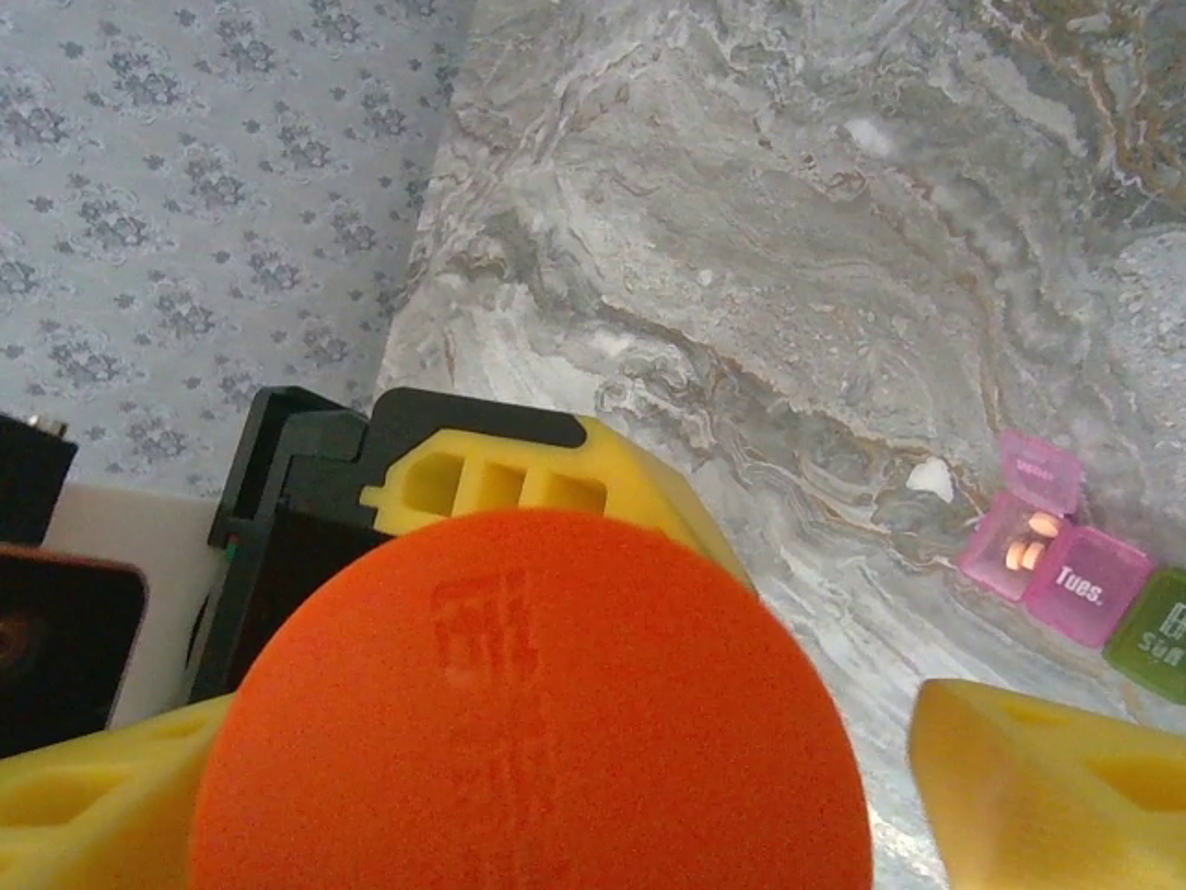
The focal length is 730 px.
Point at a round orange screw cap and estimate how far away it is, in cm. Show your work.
Pixel: (542, 699)
Edge pixels: (234, 699), (829, 699)
Apparent span = 829 - 234 = 595 px
Physical span ≈ 4.7 cm
Distance from the camera = focal length × physical span / apparent span = 730 × 4.7 / 595 = 5.8 cm
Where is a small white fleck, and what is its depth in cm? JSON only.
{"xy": [929, 477], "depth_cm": 33.0}
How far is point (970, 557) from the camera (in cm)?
29.5
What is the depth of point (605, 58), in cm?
52.3
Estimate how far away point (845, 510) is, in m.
0.36
